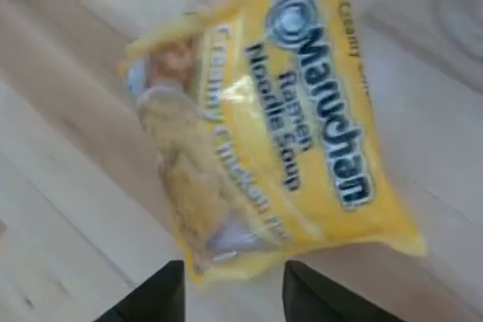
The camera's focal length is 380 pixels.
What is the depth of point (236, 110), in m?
0.177
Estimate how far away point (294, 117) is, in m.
0.170
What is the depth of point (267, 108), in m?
0.173
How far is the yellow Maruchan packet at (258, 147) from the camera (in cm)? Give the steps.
True span ≈ 10.4 cm
Opposite edges: (160, 178), (371, 113)
Span in the image = √((371 − 160)² + (178 − 113)²) = 221 px
Distance from the camera = focal length × true span ÷ span in the image = 380 × 10.4 ÷ 221 = 17.9 cm
